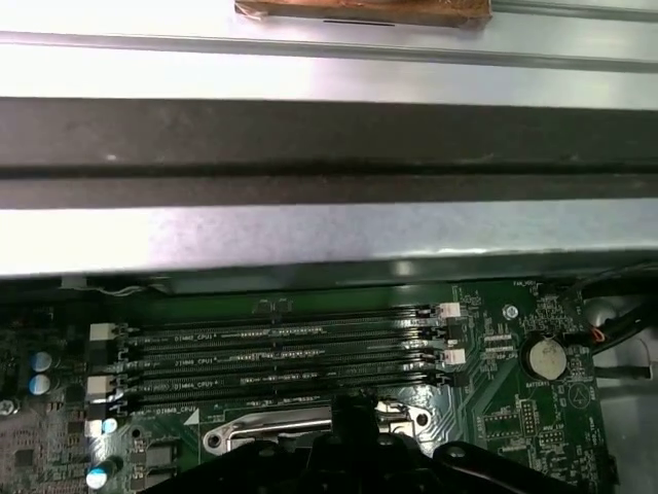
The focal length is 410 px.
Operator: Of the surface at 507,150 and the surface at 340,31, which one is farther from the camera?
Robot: The surface at 340,31 is more distant.
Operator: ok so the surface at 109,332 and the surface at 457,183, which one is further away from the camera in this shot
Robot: The surface at 109,332 is more distant.
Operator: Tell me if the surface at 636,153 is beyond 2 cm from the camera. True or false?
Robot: true
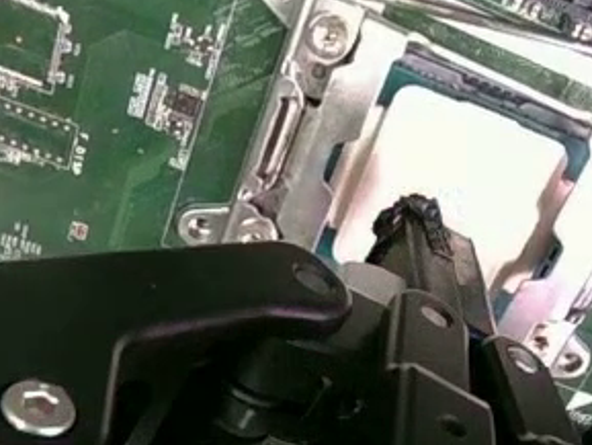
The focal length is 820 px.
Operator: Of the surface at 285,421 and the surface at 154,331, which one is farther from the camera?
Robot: The surface at 285,421 is more distant.
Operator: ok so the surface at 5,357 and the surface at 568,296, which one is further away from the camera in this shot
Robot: The surface at 568,296 is more distant.
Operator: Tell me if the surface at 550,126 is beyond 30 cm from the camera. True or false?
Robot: false
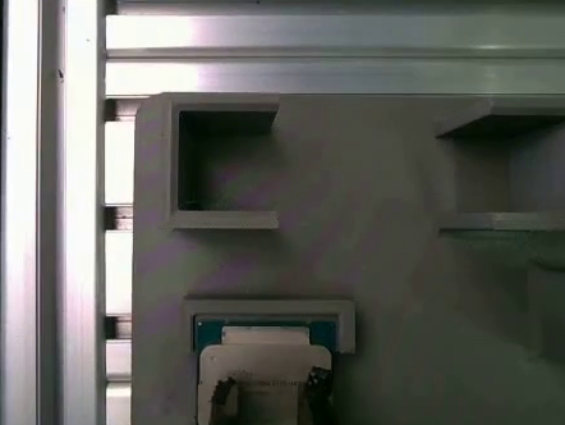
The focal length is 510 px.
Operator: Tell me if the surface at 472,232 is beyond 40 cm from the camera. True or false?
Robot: false
